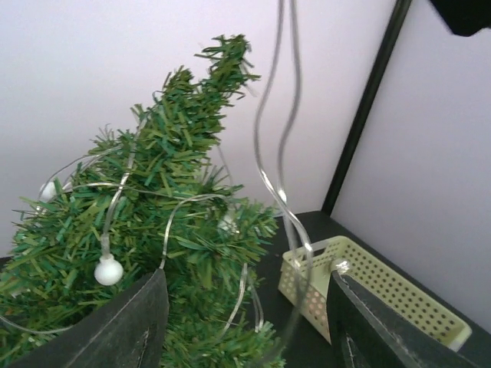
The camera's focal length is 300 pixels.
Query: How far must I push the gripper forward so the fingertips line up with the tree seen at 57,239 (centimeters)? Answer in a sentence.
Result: Moving straight along its axis, the tool tip reaches the level of the tree seen at 57,239 after 5.6 centimeters.
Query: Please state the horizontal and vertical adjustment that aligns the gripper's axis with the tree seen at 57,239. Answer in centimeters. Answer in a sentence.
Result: The in-plane displacement from the gripper axis to the tree seen at 57,239 amounts to 10.1 centimeters left and 2.2 centimeters down.
